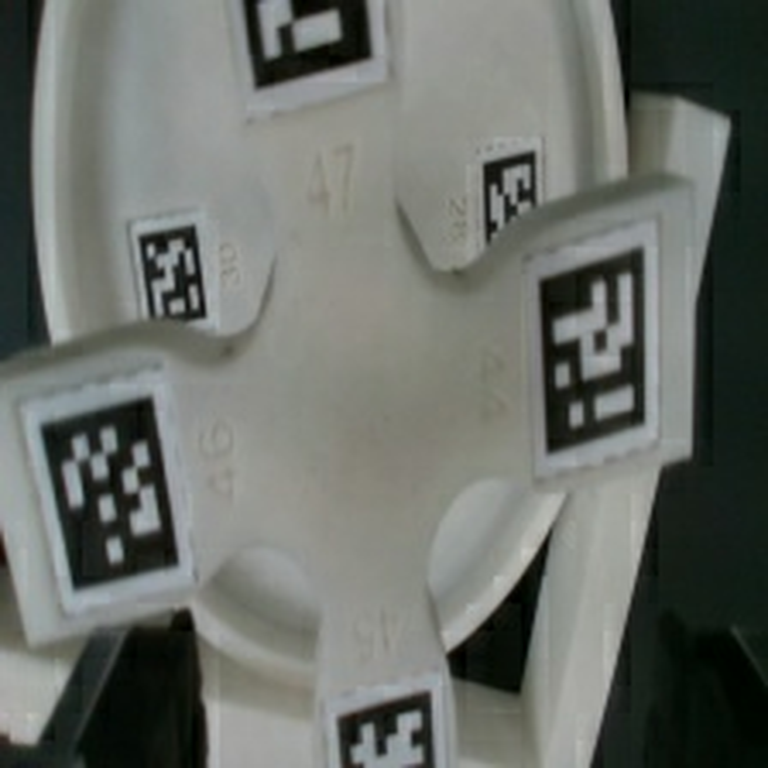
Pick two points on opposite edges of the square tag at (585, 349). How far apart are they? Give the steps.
Actual size ≈ 2.4 cm
Edges: (533, 349), (656, 349)
Apparent size = 656 − 533 = 123 px
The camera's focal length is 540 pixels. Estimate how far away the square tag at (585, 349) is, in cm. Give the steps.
Distance from the camera = focal length × actual size ÷ apparent size = 540 × 2.4 ÷ 123 = 10.5 cm
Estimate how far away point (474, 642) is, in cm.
24.2
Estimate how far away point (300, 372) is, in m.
0.096
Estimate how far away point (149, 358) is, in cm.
9.4
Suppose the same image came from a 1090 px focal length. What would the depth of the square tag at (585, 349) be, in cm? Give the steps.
Distance from the camera = focal length × actual size ÷ apparent size = 1090 × 2.4 ÷ 123 = 21.3 cm
